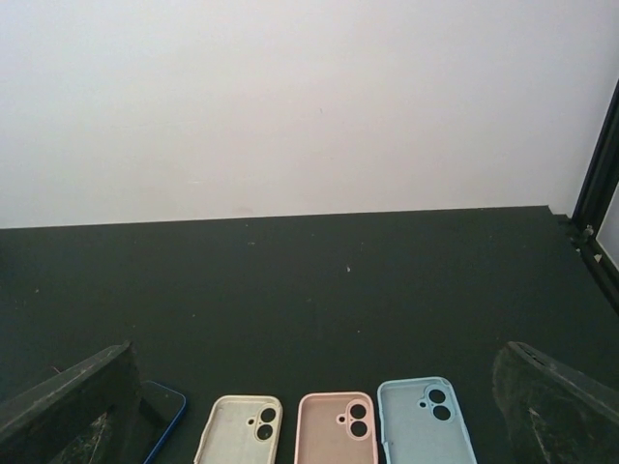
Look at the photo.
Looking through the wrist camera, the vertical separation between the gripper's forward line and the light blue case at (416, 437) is 254 mm down.
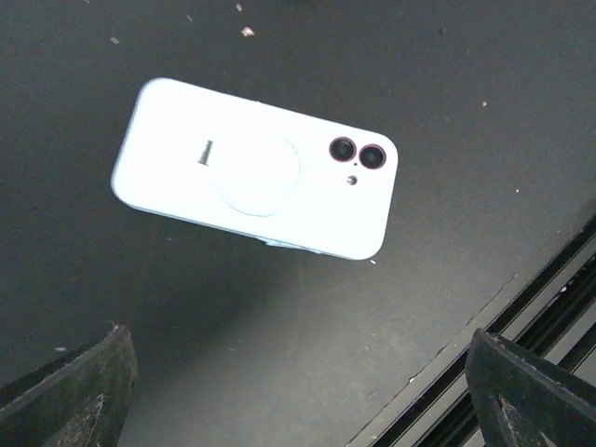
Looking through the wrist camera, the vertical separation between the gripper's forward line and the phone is 8 mm up.
